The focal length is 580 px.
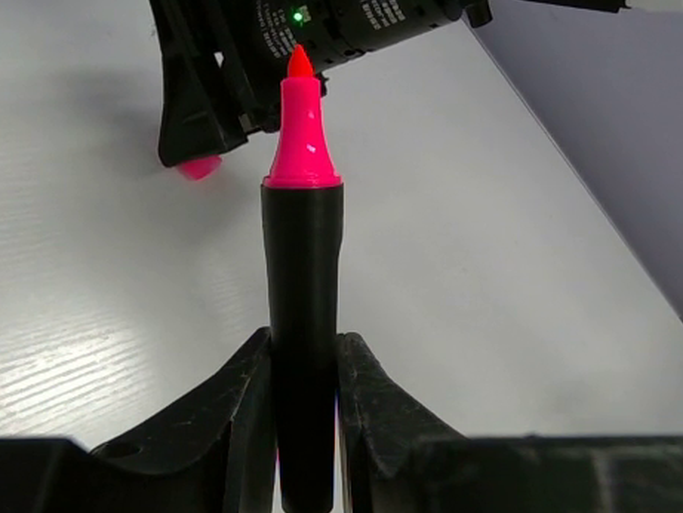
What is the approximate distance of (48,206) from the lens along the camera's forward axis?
1.072 feet

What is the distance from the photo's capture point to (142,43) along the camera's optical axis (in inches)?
17.14

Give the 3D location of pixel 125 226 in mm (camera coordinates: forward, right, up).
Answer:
(346, -130, 18)

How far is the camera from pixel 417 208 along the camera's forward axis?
0.51 meters

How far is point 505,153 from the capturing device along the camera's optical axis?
64.3cm

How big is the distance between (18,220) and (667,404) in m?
0.57

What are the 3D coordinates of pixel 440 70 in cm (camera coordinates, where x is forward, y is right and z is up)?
(66.2, 11.2, 20.9)

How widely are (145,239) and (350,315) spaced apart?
14.5cm

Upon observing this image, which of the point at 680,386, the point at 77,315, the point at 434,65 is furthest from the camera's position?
the point at 434,65

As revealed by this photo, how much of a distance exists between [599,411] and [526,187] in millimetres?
247

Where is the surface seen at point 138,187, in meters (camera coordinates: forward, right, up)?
(0.366, -0.129, 0.043)

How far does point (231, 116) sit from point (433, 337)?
0.22 meters

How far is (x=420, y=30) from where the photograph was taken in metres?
0.28

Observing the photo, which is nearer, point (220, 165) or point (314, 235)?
point (314, 235)

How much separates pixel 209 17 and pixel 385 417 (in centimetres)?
27.5

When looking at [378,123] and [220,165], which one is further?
[378,123]

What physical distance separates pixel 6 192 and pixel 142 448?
0.30 m

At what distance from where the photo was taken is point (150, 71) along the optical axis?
1.395ft

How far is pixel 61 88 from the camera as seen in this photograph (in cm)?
37.5

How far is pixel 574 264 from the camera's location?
0.60m

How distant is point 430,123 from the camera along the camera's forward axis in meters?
0.59

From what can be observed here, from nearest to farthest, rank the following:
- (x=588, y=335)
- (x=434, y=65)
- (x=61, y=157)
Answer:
(x=61, y=157)
(x=588, y=335)
(x=434, y=65)

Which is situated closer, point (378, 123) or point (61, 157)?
point (61, 157)
